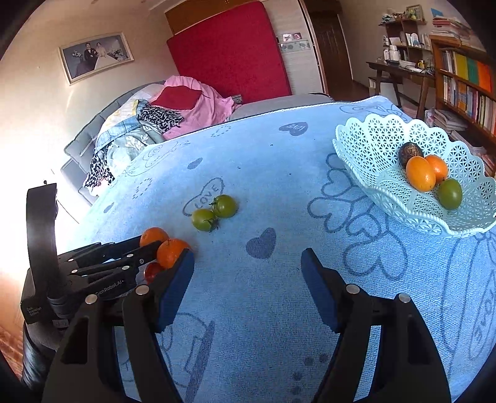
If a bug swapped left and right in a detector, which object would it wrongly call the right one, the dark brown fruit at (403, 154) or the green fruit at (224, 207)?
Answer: The green fruit
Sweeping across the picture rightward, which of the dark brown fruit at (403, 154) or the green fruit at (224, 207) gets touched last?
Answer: The dark brown fruit
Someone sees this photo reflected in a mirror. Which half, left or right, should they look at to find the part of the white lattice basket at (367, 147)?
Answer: Left
